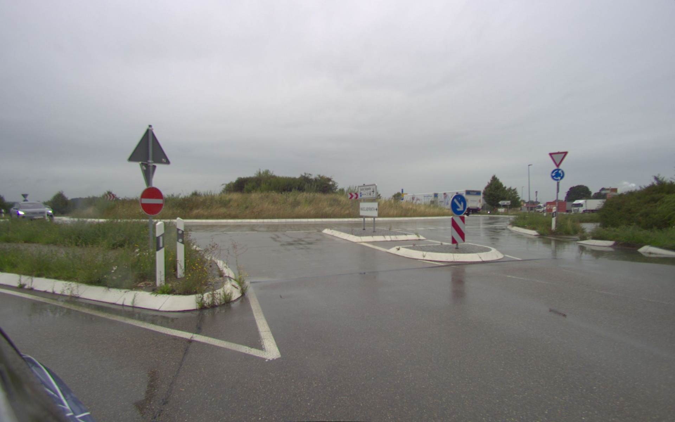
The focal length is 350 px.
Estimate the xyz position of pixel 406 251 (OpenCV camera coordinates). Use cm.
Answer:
(207, 112, 976)

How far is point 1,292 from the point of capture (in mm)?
6458

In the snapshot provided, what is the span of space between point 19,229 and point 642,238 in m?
23.2

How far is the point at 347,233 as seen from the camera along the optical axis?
1470 cm

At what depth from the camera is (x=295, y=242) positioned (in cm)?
1305

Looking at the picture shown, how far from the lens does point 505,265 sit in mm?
8320

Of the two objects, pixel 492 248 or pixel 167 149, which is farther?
pixel 492 248

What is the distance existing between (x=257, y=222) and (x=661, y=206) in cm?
2171

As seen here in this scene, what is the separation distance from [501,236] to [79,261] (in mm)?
9631

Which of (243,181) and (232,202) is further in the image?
(243,181)

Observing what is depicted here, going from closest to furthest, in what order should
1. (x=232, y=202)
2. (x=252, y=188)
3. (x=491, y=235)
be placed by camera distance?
(x=491, y=235), (x=232, y=202), (x=252, y=188)

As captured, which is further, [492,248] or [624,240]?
[624,240]

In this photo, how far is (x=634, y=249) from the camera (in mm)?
11431

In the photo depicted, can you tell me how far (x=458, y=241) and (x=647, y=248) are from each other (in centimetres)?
611

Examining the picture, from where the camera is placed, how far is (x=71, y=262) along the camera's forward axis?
690cm

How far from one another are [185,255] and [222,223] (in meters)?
18.1

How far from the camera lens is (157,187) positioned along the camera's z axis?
24.6 ft

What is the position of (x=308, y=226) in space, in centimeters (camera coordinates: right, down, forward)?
(-177, 117, 2593)

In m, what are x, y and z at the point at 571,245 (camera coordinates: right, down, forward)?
(11.02, 1.59, 16.20)

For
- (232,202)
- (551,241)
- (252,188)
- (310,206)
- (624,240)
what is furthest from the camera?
(252,188)

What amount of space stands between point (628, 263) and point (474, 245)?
5954 mm

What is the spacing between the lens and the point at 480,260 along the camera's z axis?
8.93 metres

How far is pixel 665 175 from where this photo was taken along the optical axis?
61.1 feet
